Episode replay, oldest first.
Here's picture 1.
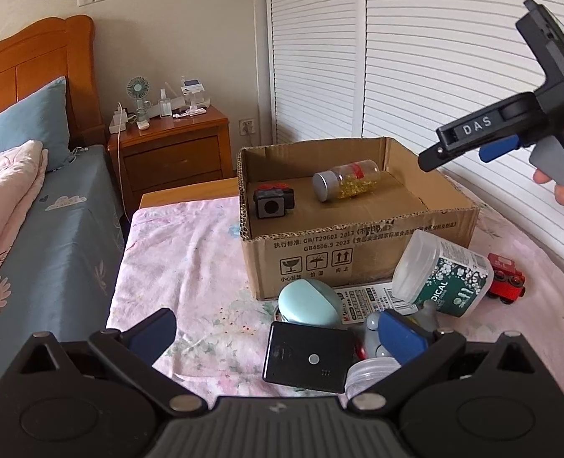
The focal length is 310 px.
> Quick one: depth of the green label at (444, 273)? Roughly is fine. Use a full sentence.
In this image, the depth of the green label at (444, 273) is roughly 24 cm.
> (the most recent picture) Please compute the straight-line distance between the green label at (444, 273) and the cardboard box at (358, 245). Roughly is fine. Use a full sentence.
The straight-line distance between the green label at (444, 273) and the cardboard box at (358, 245) is 8 cm.
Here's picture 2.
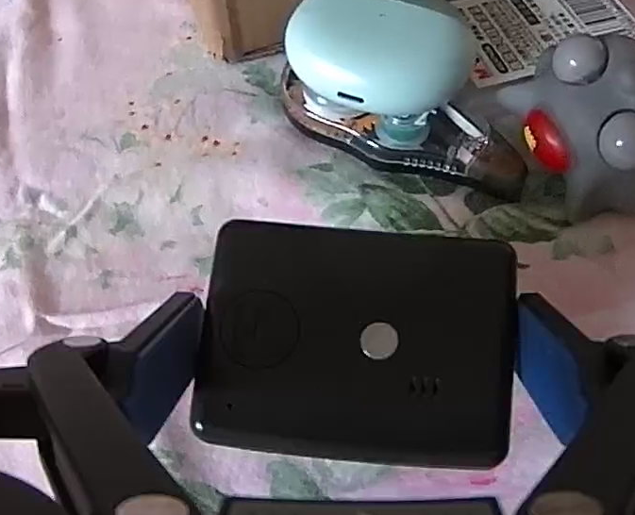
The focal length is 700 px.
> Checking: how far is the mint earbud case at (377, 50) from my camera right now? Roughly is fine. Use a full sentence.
The range from the camera to the mint earbud case at (377, 50) is 20 cm.
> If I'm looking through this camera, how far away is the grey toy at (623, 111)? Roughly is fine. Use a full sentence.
In camera coordinates, the grey toy at (623, 111) has a depth of 18 cm.
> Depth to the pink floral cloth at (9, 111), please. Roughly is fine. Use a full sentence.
Relative to the camera, the pink floral cloth at (9, 111) sits at a depth of 24 cm.
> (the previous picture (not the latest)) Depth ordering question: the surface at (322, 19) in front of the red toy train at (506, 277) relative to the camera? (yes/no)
no
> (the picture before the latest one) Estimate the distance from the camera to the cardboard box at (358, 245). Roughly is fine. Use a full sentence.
The photo places the cardboard box at (358, 245) at a depth of 28 cm.
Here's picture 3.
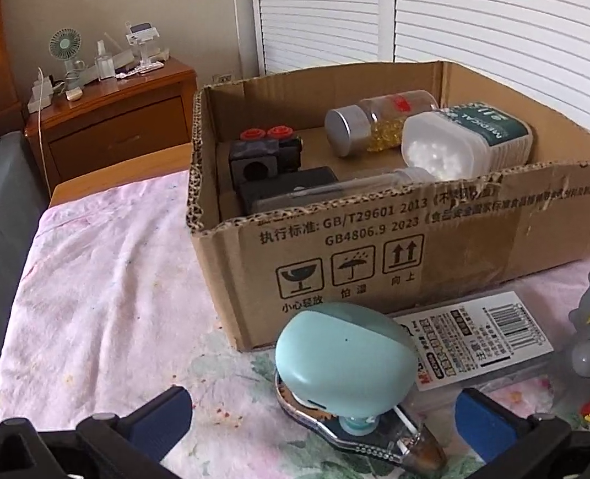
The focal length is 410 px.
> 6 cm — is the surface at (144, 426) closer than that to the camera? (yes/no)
no
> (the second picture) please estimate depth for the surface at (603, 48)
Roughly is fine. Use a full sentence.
The camera is separated from the surface at (603, 48) by 19 cm.
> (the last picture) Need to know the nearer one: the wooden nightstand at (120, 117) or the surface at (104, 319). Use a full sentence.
Between the wooden nightstand at (120, 117) and the surface at (104, 319), the lens is nearest to the surface at (104, 319).
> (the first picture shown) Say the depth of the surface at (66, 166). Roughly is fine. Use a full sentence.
The scene depth at the surface at (66, 166) is 91 cm.
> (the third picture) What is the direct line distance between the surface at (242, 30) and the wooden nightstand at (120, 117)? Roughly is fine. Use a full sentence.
The 3D distance between the surface at (242, 30) and the wooden nightstand at (120, 117) comes to 66 cm.
